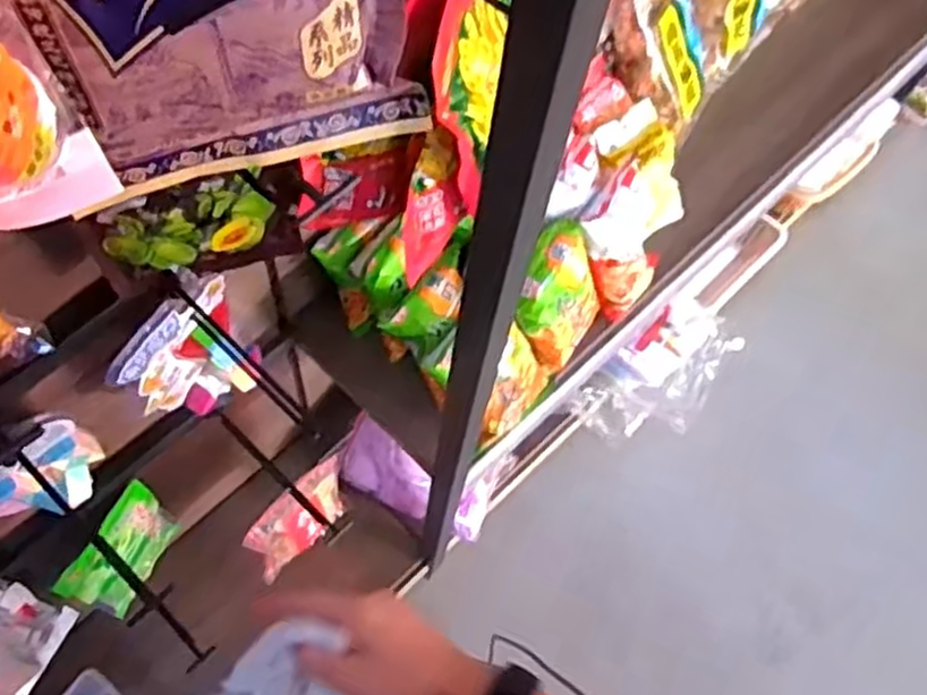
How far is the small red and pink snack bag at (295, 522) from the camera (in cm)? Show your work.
Edge pixels: (242, 544), (339, 456)
Physical span ≈ 17.6 cm
Apparent span = √((339 − 242)² + (544 − 456)²) = 131 px
Focal length ≈ 810 px
Depth = focal length × physical span ÷ apparent span = 810 × 17.6 ÷ 131 = 108.8 cm
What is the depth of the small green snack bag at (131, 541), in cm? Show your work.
Edge pixels: (149, 488), (65, 602)
Physical span ≈ 18.5 cm
Apparent span = √((149 − 65)² + (602 − 488)²) = 142 px
Depth = focal length × physical span ÷ apparent span = 810 × 18.5 ÷ 142 = 105.5 cm
